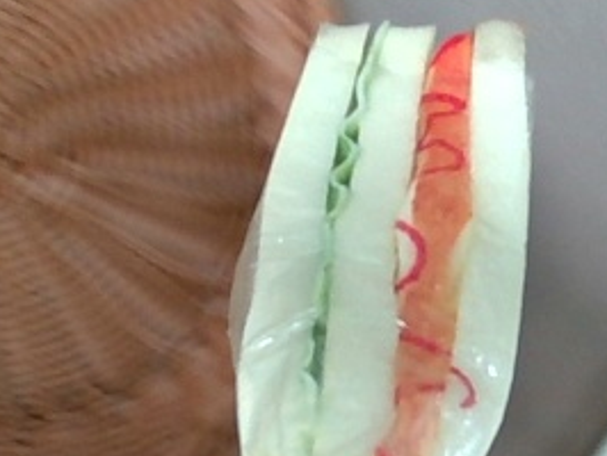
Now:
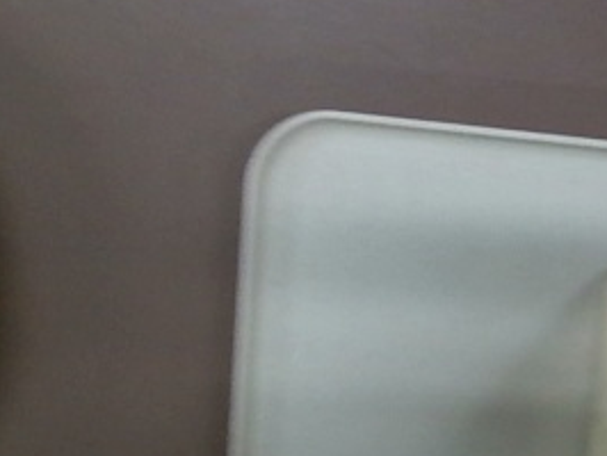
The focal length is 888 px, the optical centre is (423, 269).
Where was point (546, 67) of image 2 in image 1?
out of view
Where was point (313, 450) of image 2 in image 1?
out of view
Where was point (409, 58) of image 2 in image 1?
out of view
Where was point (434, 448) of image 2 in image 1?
out of view
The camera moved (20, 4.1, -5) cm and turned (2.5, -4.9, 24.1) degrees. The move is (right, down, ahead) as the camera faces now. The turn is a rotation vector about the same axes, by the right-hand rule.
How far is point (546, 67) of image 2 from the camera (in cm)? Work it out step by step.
Match in image 1: out of view, so can't triangulate
Depth ≈ 36.6 cm
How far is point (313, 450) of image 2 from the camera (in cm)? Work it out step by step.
Match in image 1: out of view, so can't triangulate
Depth ≈ 40.2 cm
